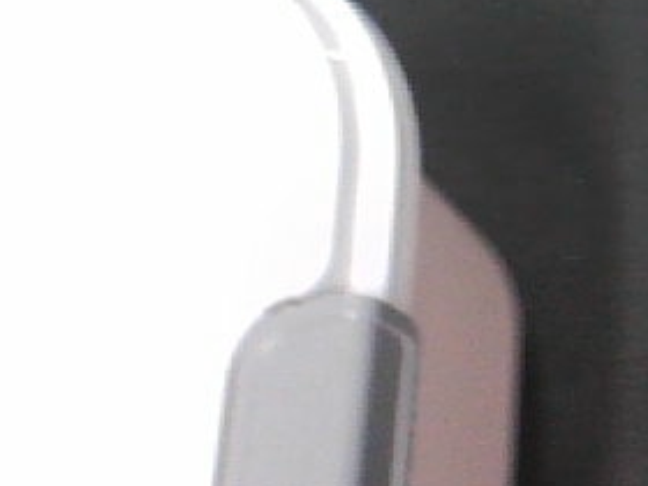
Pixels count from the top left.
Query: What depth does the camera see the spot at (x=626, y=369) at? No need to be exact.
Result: 338 mm.
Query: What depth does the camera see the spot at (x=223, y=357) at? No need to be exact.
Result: 218 mm.
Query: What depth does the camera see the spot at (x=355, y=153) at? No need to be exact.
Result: 226 mm.
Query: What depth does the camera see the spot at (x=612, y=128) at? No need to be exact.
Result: 364 mm.
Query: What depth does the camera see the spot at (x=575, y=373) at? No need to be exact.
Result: 345 mm.
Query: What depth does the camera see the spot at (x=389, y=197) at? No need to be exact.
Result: 223 mm.
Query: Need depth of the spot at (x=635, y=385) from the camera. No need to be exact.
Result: 335 mm.
